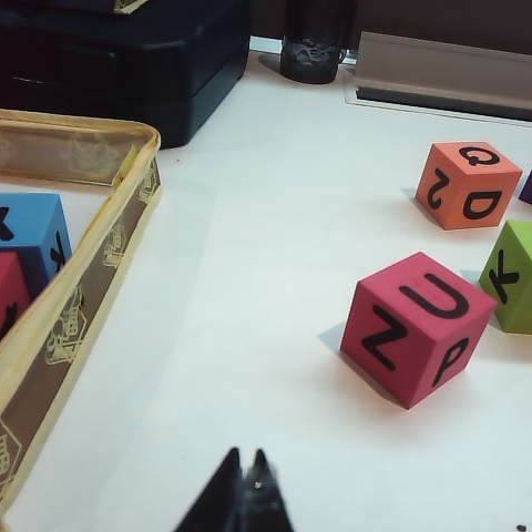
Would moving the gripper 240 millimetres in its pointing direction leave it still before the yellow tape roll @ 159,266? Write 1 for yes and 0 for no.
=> can't see any yellow tape roll
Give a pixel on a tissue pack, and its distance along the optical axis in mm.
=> not in frame
